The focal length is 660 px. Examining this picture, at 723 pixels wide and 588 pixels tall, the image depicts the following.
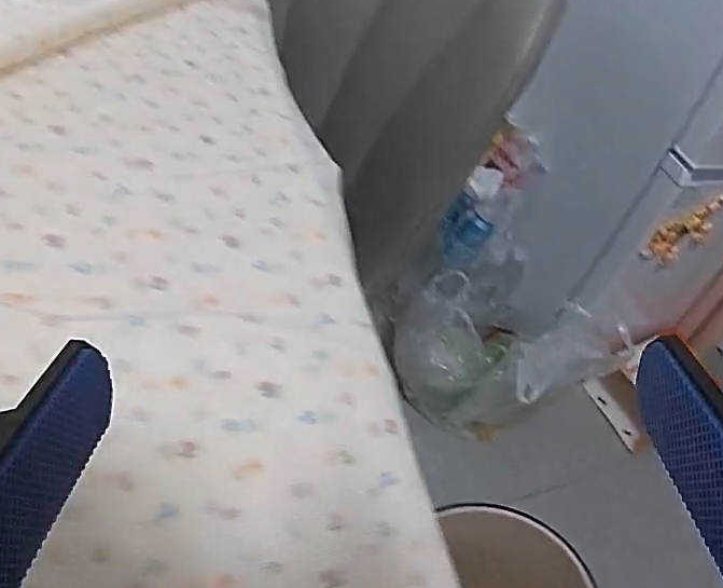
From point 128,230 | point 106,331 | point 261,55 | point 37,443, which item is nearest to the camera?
point 37,443

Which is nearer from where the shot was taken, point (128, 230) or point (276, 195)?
point (128, 230)

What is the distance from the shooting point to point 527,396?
107.1 cm

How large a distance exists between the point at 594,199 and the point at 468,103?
0.597 metres

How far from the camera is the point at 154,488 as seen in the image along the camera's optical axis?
0.236 metres

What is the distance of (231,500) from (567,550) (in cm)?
50.0

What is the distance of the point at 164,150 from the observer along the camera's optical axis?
364mm

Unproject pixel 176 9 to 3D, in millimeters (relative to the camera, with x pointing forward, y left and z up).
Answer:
(480, 151, 222)

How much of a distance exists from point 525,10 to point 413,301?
2.051 ft

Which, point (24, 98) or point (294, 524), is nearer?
point (294, 524)

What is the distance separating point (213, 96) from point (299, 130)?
0.202 ft

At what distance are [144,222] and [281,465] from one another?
0.143m

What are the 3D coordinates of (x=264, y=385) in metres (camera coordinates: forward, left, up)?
(0.284, 0.042, -0.040)

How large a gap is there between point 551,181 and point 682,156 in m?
0.312

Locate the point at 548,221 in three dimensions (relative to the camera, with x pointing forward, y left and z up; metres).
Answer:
(1.265, -0.369, 0.135)

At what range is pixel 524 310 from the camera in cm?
131.7

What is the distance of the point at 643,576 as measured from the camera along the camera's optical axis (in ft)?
3.628

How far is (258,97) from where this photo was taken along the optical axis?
43.6 centimetres

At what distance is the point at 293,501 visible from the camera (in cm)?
25.2

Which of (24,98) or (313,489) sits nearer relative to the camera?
(313,489)

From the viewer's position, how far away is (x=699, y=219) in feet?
3.603

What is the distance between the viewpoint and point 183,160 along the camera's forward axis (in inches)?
14.34

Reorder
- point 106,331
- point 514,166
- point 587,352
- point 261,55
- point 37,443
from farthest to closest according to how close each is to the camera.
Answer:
point 514,166
point 587,352
point 261,55
point 106,331
point 37,443
